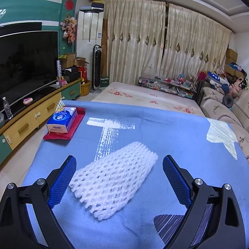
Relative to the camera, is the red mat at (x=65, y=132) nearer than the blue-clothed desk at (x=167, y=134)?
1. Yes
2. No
1
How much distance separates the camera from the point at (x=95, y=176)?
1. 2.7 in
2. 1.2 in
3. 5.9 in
3
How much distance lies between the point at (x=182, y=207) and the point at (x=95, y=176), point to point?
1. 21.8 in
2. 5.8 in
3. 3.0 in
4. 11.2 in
2
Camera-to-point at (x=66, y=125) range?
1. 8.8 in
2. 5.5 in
1
